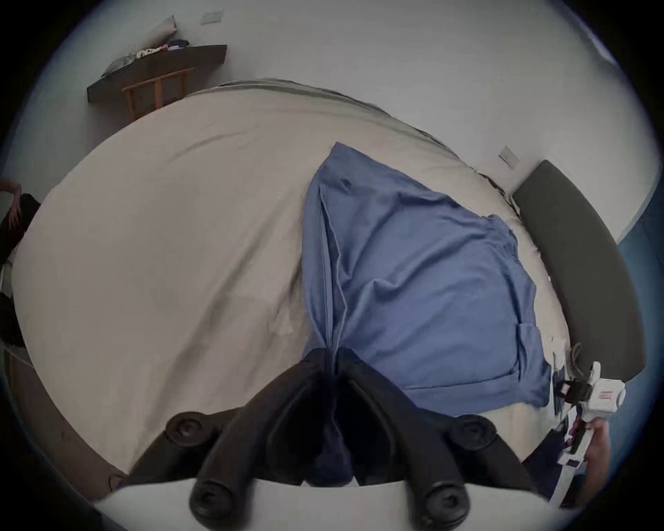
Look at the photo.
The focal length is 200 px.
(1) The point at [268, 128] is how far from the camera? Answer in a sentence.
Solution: The scene depth at the point at [268, 128] is 376 mm.
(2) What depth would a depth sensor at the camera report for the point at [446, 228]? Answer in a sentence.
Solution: The point at [446, 228] appears at a camera distance of 343 mm.
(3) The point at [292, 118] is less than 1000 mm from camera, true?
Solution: yep
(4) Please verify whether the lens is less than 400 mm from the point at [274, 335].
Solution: yep
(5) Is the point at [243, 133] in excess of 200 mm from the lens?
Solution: yep
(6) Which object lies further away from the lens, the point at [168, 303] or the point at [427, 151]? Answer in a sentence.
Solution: Given the point at [168, 303] and the point at [427, 151], the farther one from the lens is the point at [427, 151].
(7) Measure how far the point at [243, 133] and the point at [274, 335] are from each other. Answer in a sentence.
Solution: As the crow flies, the point at [243, 133] to the point at [274, 335] is 415 mm.
